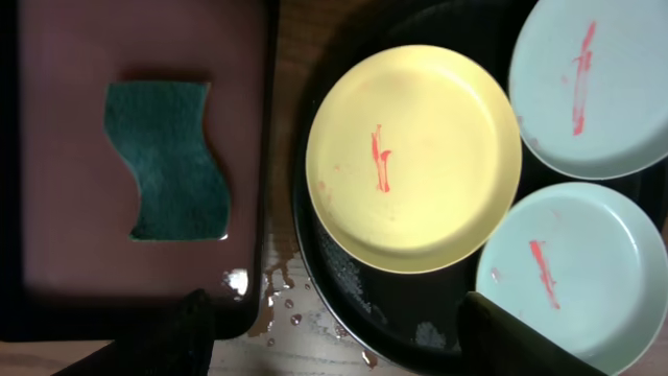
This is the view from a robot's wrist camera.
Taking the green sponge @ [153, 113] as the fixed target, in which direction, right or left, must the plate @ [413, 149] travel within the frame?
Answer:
Left.
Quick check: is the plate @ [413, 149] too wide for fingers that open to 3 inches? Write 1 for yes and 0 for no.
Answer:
1
